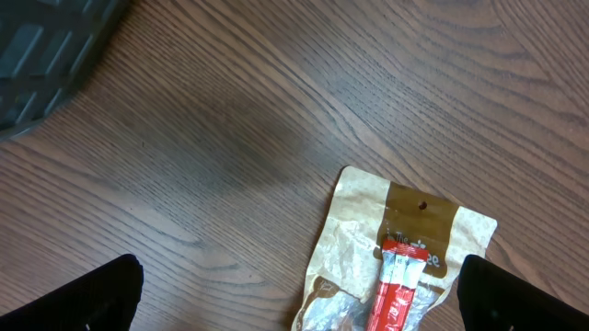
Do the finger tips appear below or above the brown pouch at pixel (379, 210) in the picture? below
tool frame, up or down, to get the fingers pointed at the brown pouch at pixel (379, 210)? down
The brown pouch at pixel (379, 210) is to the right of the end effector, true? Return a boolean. true
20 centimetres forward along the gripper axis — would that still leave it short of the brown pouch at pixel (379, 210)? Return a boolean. false
